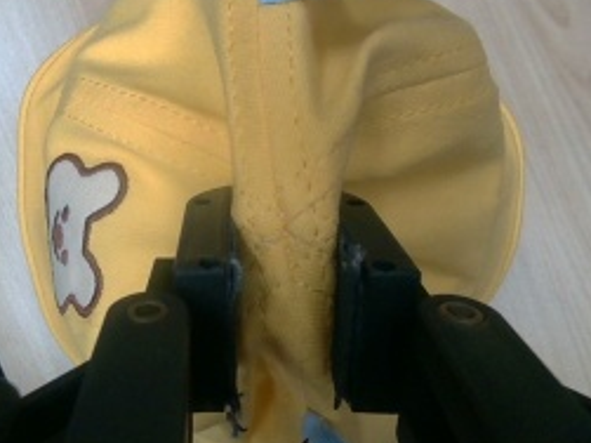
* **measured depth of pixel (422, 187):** 5.4 in.
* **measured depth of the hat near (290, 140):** 3.4 in.
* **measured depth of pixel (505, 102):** 11.5 in.
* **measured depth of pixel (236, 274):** 3.2 in.
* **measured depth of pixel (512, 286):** 11.8 in.
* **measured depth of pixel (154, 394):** 2.2 in.
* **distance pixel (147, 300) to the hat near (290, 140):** 1.4 in.
